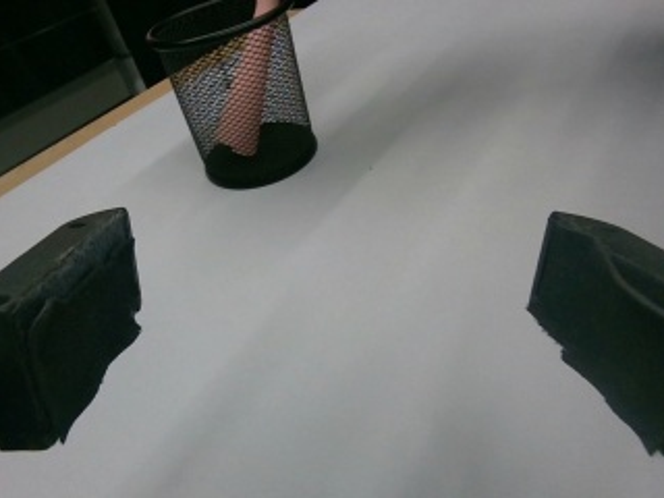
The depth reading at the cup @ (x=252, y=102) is 26.8 cm.
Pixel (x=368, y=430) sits 16.4 cm from the camera.
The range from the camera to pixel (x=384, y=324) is 19.9 cm.
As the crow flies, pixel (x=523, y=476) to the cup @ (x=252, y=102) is 22.9 cm.
